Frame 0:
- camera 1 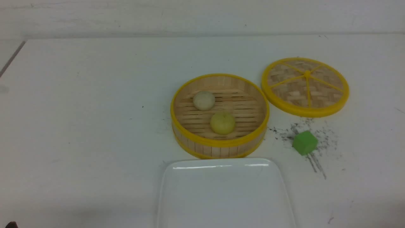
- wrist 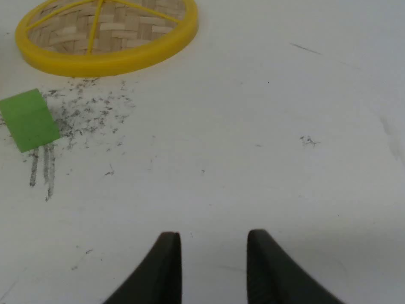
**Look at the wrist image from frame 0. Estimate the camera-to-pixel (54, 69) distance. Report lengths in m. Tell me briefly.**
Measured from the camera, pixel (54, 69) is 0.410 m away.

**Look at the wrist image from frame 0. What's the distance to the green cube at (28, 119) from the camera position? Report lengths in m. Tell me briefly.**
In camera coordinates, the green cube at (28, 119) has a depth of 0.313 m.

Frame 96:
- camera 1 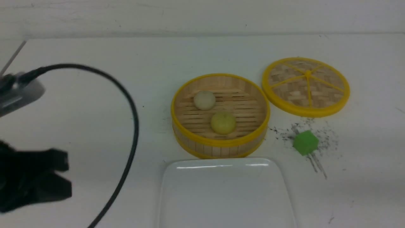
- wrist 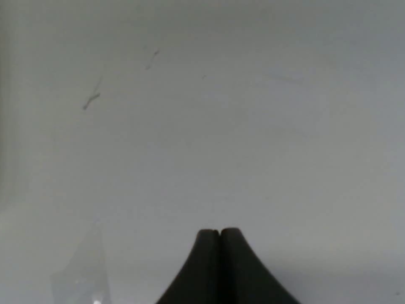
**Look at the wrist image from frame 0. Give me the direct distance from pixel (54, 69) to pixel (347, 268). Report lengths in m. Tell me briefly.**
Taking depth into account, pixel (54, 69) and pixel (347, 268) are 0.338 m apart.

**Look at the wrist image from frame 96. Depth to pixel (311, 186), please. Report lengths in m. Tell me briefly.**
In camera coordinates, pixel (311, 186) has a depth of 0.278 m.

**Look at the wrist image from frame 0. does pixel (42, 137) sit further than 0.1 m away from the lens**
Yep.

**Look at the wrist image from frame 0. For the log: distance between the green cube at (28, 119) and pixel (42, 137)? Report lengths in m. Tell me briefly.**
The estimated distance from pixel (42, 137) to the green cube at (28, 119) is 0.021 m.

